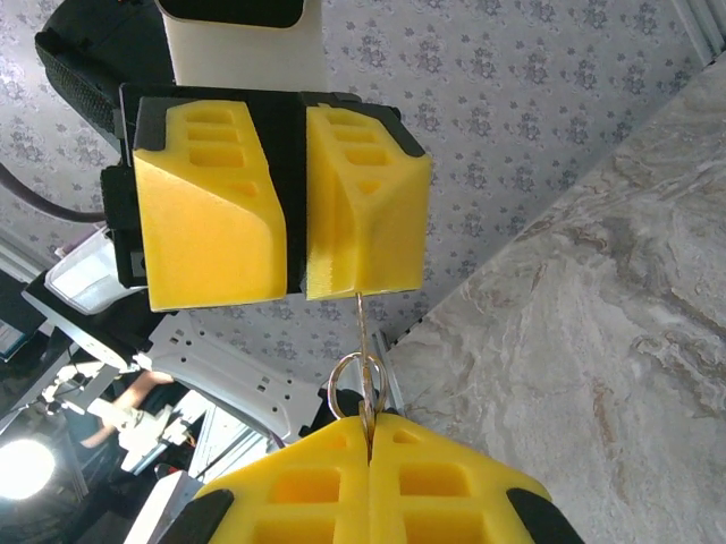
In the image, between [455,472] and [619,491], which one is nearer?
[455,472]

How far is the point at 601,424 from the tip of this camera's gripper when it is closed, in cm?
39.8

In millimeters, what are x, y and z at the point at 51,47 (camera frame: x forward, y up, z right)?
(174, 89, -125)

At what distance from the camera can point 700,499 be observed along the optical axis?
32.1 cm

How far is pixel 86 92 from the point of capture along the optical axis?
0.582 feet

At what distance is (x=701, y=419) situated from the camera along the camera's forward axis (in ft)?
1.157

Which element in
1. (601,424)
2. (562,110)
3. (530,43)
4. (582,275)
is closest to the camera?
(601,424)

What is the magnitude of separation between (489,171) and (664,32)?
332 mm

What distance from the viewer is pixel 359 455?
75 millimetres

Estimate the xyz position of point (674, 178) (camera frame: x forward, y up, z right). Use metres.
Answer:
(0.543, 0.115, 0.383)

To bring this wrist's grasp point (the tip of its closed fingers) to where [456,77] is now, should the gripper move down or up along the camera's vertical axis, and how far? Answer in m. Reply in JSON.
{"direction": "up", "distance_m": 0.328}

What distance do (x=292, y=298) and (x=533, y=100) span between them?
0.510 metres

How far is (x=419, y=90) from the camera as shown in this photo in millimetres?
665

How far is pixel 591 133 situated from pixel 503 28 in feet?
0.743

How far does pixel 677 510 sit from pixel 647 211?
0.351m

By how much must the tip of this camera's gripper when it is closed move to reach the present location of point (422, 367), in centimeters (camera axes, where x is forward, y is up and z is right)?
(56.5, -10.7, 8.4)

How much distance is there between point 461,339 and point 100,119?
0.544 meters

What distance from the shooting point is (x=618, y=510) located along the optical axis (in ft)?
1.158

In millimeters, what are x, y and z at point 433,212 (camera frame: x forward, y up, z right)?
(744, 99, 115)

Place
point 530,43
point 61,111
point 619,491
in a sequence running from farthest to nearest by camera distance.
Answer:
point 530,43 → point 61,111 → point 619,491

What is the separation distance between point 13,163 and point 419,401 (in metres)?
0.674

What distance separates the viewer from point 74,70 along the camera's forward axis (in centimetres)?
17.5

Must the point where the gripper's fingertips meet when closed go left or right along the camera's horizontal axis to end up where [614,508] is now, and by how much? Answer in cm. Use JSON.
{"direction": "right", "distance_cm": 20.1}

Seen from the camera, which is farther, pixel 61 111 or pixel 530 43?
pixel 530 43

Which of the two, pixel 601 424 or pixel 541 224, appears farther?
pixel 541 224

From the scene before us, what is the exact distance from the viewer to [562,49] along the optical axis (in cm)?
66.7

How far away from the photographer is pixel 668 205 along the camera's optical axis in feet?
1.713
